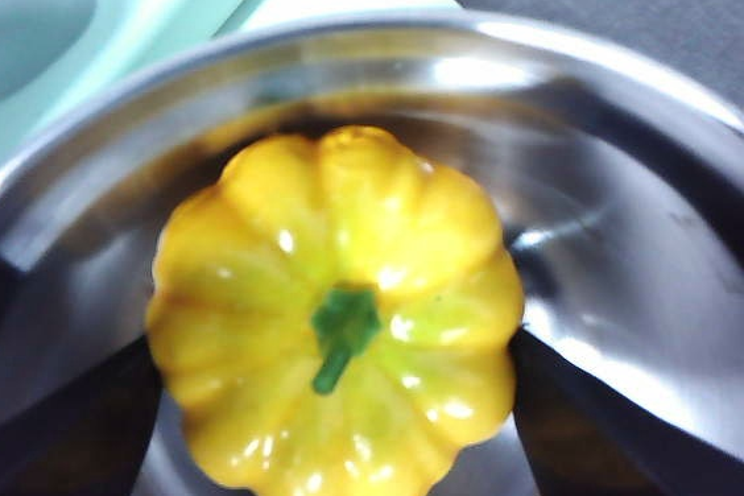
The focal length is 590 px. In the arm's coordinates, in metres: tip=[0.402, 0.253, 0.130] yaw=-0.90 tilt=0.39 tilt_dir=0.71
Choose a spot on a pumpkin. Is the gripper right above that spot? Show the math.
Pumpkin: pixel (342, 319)
Where the gripper would land: (337, 349)
Error right in the image: about 0.001 m
Error up in the image: about 0.011 m
Image right, in the arm's axes = (cos(yaw), sin(yaw)) = (cos(-0.90), sin(-0.90)) = (0.622, -0.783)
Image up, in the arm's axes = (-sin(yaw), cos(yaw)) = (0.783, 0.622)
Move = error right * image right + error up * image up = 0.001 * (0.622, -0.783) + 0.011 * (0.783, 0.622) = (0.009, 0.006) m
Goal = tip + move = (0.402, 0.253) + (0.009, 0.006) = (0.411, 0.259) m
Length of the move = sqrt(0.009^2 + 0.006^2) = 0.011 m
Lined up (within 0.02 m)? 0.011 < 0.02, so yes
